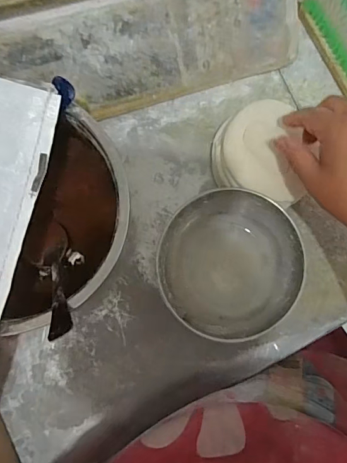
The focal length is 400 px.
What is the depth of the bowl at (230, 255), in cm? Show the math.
Endpoints: (230, 188), (230, 342)
True size ≈ 15.9 cm
Size in pixels = 342 − 188 = 154 px
Distance from the camera = focal length × true size / size in pixels = 400 × 15.9 / 154 = 41.3 cm
